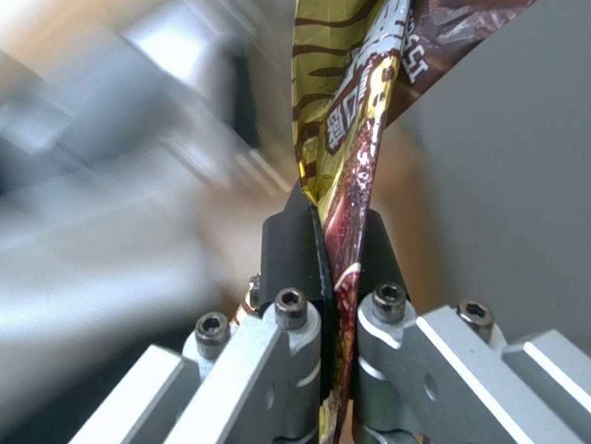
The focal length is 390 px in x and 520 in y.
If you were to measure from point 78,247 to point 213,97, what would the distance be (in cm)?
44.8

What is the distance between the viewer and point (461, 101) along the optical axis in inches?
32.39

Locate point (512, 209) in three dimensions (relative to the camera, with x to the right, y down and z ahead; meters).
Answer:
(0.452, -0.020, 0.838)

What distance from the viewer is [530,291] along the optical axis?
86.9cm

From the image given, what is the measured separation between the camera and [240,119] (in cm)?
102.5

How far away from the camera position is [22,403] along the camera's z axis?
610 mm

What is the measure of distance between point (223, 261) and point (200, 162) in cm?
17.9

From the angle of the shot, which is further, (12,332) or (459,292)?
(459,292)

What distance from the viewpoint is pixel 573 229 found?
0.80 metres

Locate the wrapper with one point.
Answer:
(360,92)

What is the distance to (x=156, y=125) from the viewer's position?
2.694 feet

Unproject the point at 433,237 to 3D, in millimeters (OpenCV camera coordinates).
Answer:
(322, 27, 938)

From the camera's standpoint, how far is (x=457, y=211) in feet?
2.94

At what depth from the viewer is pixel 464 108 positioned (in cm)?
82.4

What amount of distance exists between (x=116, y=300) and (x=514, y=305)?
0.83 m

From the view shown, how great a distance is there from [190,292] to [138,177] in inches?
8.47
